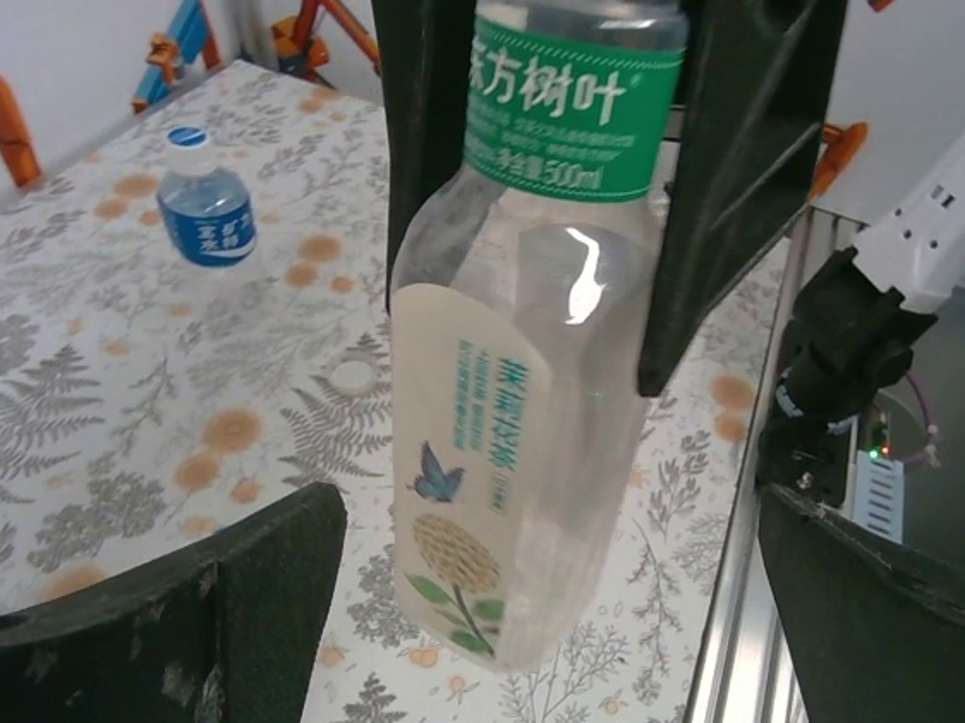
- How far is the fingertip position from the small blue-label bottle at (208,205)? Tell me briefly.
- The small blue-label bottle at (208,205) sits 17.1 inches from the gripper's fingertips.
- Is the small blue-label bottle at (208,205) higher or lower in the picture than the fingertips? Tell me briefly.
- In the picture, the small blue-label bottle at (208,205) appears higher than the fingertips.
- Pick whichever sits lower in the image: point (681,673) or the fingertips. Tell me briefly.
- In the image, point (681,673) appears lower than the fingertips.
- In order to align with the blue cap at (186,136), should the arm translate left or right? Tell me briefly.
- Aligning the TCP with the blue cap at (186,136) requires a shift to the left.
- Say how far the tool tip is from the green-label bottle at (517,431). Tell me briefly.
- Measured at the fingertips, my distance to the green-label bottle at (517,431) is 0.6 inches.
